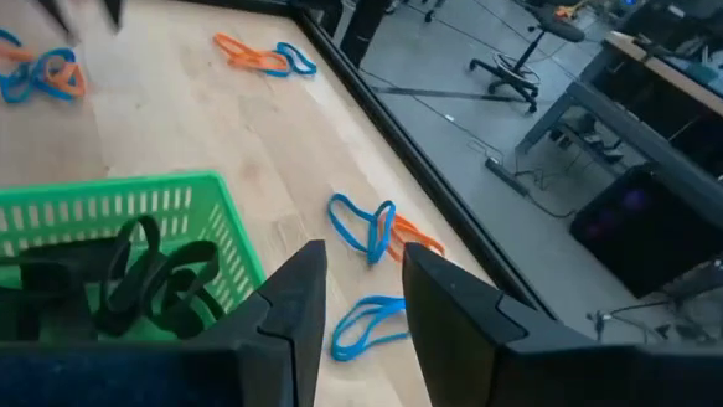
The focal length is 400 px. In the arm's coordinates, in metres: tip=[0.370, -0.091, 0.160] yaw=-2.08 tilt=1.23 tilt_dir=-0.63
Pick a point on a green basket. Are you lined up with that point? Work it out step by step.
Green basket: at (77, 216)
Spot straight below the gripper: below the picture
Offset right in the picture ≈ -0.124 m
Offset up in the picture ≈ 0.091 m
Picture right, in the arm's axes = (cos(yaw), sin(yaw)) = (cos(-2.08), sin(-2.08)) = (-0.487, -0.873)
Picture up, in the arm's axes = (-sin(yaw), cos(yaw)) = (0.873, -0.487)
Move = offset right · picture right + offset up · picture up = -0.124 · (-0.487, -0.873) + 0.091 · (0.873, -0.487) = (0.140, 0.064) m
New position = tip + move = (0.370, -0.091) + (0.140, 0.064) = (0.510, -0.027) m
Distance to move = √(0.140² + 0.064²) = 0.154 m
Lined up (within 0.02 m)? 0.154 ≥ 0.02, so no
